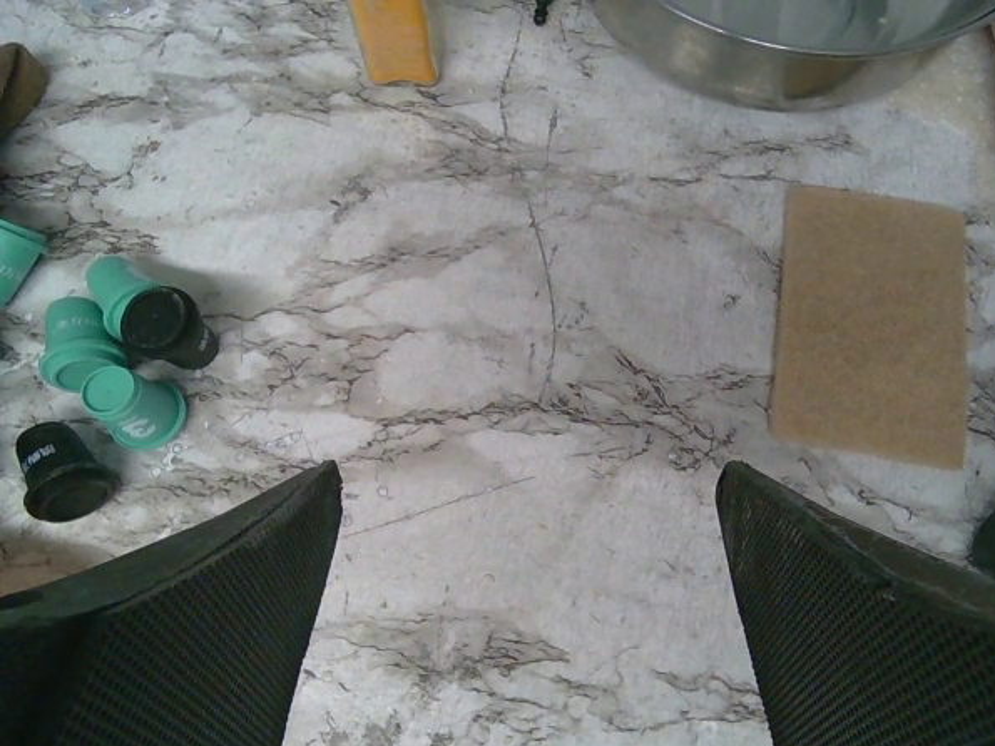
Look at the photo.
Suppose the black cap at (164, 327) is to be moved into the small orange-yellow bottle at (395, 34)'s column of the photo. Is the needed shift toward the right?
yes
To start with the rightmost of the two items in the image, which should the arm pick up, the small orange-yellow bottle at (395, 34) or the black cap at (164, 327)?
the small orange-yellow bottle
